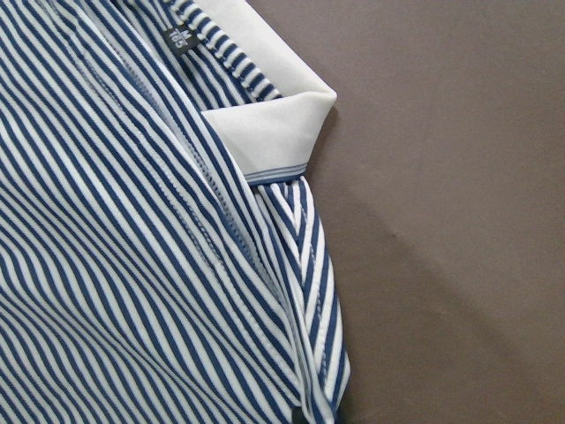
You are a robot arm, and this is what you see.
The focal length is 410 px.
please estimate depth for the collar at (274, 132)
Write numbers in words. One hundred ninety-one millimetres
Depth reading at the surface at (302, 216)? Write numbers in words. One hundred eighty-eight millimetres
the depth at the surface at (247, 363)? Write numbers in words. One hundred eighty-one millimetres
Checking: how far is the surface at (455, 300) from my camera right now? Write numbers in words. One hundred eighty-eight millimetres
please estimate depth for the surface at (305, 167)
Write numbers in words. One hundred ninety-five millimetres
How far is the surface at (533, 202) from where the picture was taken? Write numbers in words. One hundred eighty-six millimetres
